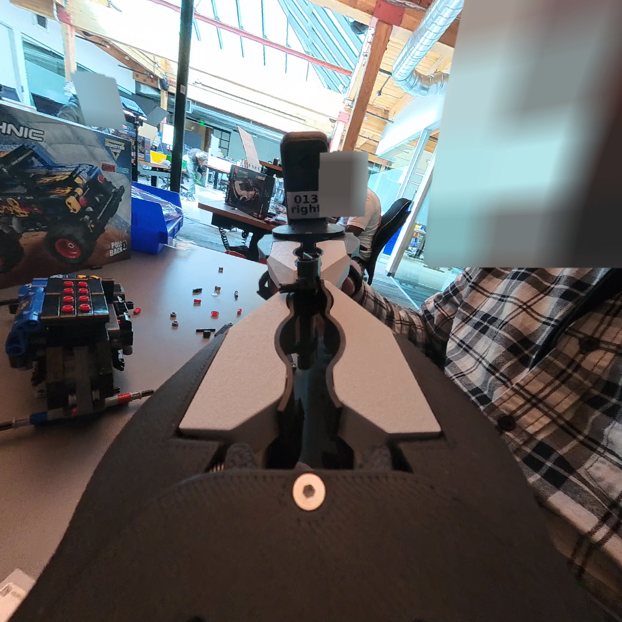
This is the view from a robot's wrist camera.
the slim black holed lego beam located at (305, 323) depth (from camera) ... 5.2 inches
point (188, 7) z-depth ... 43.2 inches
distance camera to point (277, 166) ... 97.9 inches
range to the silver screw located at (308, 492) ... 2.0 inches
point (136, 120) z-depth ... 94.3 inches
